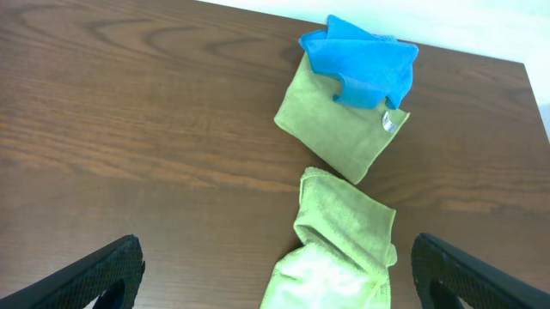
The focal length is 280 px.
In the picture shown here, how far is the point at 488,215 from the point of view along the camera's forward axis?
0.473 metres

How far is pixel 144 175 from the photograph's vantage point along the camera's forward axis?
1.299 feet

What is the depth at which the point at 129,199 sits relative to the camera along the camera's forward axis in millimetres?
382

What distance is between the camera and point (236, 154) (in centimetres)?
43.1

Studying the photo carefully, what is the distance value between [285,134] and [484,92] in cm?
44.1

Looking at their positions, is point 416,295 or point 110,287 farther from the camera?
point 416,295

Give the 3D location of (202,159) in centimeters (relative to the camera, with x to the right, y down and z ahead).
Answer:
(-10.5, 0.9, 41.8)

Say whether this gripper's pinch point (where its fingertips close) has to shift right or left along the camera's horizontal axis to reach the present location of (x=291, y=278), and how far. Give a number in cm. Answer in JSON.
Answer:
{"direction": "right", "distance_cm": 2.6}

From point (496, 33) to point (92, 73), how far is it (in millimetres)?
751

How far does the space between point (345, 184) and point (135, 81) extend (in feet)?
1.210

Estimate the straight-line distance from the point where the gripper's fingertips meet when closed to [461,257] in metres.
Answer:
0.055

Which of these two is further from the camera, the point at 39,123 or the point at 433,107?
the point at 433,107

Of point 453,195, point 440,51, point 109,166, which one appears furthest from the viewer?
point 440,51

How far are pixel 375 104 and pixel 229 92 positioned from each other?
24.6cm

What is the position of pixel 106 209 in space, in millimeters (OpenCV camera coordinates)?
(-223, 76, 372)

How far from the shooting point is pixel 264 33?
0.520 m

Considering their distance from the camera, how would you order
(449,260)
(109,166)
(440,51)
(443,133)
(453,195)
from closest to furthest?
(449,260)
(109,166)
(453,195)
(443,133)
(440,51)

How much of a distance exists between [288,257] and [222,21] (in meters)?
0.422

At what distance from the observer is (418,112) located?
0.522 metres

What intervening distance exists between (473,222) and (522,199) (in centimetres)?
12.0

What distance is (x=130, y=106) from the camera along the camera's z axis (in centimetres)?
42.7

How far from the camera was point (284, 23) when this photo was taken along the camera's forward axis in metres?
0.538

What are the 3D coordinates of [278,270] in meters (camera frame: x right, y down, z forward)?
(0.009, 0.157, 0.371)

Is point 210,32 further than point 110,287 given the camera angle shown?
Yes

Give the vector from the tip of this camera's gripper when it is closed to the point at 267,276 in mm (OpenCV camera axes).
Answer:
(-6, 134, 284)

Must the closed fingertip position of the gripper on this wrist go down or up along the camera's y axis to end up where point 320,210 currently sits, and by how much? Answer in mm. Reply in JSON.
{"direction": "down", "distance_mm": 46}

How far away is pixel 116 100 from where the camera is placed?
0.425m
